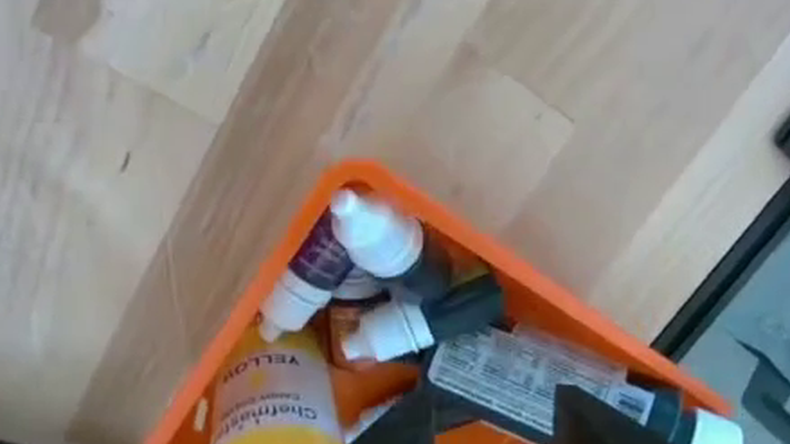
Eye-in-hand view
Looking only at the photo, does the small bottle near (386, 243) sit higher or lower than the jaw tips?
The small bottle near (386, 243) is higher in the photo.

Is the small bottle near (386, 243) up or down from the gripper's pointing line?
In the gripper's frame, the vertical direction toward the small bottle near (386, 243) is up.

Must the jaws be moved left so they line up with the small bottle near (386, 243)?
yes

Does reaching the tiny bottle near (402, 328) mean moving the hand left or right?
Left for the tiny bottle near (402, 328).

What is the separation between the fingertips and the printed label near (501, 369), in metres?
Around 0.061 metres, I'd say.

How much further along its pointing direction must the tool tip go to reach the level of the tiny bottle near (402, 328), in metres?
Still 0.048 metres.

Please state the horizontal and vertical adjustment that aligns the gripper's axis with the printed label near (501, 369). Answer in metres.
It's 0.008 metres right and 0.020 metres down in the gripper's frame.

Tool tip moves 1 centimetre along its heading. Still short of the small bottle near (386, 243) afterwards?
yes

